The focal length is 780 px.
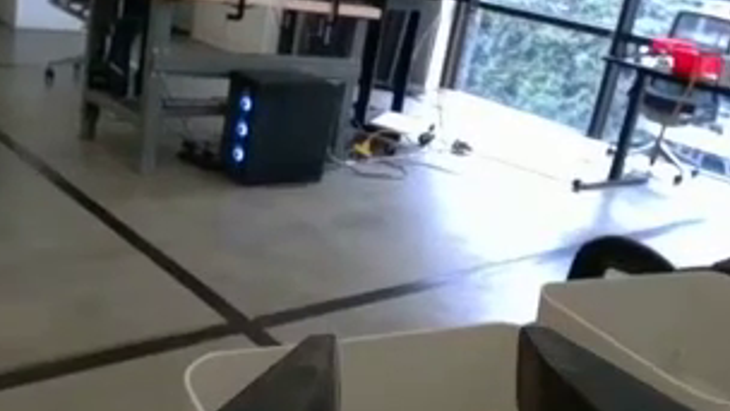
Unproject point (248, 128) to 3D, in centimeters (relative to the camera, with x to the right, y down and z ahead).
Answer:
(-47.8, -31.2, 320.0)

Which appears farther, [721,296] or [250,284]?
[250,284]

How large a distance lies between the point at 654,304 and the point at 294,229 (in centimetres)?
243.5

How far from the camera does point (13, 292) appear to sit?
2.09 metres

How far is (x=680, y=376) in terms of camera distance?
1.878ft

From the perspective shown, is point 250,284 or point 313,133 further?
point 313,133

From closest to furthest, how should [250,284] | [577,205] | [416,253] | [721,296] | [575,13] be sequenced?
[721,296] < [250,284] < [416,253] < [577,205] < [575,13]

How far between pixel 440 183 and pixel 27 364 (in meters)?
2.38

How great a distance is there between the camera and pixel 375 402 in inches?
15.30

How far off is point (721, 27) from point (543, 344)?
4.67 metres

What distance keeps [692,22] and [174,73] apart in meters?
2.90

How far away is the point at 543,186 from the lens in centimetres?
409.8

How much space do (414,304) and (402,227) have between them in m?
0.72

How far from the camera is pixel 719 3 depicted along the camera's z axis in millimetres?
4267

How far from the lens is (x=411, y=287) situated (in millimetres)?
2610

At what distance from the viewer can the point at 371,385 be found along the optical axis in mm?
387

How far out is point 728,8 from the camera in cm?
423.9

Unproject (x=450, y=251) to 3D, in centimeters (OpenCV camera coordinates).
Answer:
(32.6, 17.7, 299.8)

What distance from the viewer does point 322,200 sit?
3.28 metres

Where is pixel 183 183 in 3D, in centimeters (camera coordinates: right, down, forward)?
(-73.8, -8.6, 316.8)

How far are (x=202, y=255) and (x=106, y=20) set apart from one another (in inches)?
51.95

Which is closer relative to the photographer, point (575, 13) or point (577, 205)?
point (577, 205)

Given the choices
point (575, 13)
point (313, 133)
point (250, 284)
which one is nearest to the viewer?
point (250, 284)
